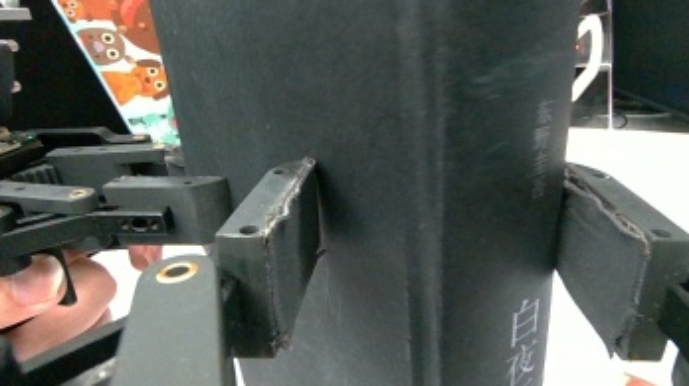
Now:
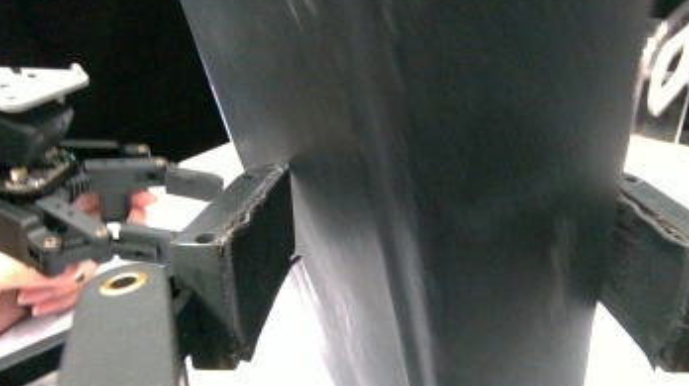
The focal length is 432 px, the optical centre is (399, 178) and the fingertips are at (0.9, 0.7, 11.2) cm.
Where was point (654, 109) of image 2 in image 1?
[575, 96]
